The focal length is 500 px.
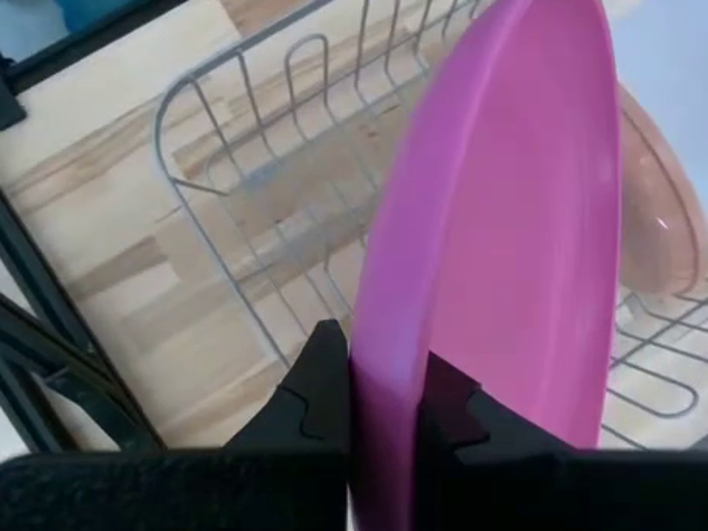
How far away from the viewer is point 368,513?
0.077 m

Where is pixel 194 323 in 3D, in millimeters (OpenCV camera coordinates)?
(-121, 44, 375)

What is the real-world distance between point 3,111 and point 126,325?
18.0cm

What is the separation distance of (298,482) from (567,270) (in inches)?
7.47

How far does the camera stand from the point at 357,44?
39.8 centimetres

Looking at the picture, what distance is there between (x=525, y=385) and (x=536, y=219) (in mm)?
60

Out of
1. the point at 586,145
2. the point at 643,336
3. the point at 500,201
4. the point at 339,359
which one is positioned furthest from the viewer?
the point at 643,336

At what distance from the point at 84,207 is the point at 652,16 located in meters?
0.439

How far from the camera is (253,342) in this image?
1.254 feet

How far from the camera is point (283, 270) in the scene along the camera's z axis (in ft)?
1.267

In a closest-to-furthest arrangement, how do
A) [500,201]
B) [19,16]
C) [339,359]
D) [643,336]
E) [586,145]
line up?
[339,359] < [500,201] < [586,145] < [19,16] < [643,336]

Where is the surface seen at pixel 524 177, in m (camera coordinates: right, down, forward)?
(0.055, -0.029, 0.168)

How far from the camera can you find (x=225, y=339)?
0.379 metres

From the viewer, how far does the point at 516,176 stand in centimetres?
16.4

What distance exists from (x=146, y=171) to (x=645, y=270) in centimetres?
34.0

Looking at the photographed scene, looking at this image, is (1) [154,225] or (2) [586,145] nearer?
(2) [586,145]

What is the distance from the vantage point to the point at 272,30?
0.811 ft

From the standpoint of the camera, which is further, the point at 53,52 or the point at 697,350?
the point at 697,350

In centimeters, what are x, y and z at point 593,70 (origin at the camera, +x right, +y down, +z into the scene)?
(7.9, -6.4, 16.9)

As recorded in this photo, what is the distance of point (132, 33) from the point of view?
0.371 m

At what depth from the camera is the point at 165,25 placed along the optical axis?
0.375 metres

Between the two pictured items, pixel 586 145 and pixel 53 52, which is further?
pixel 53 52

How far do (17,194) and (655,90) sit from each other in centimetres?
49.0
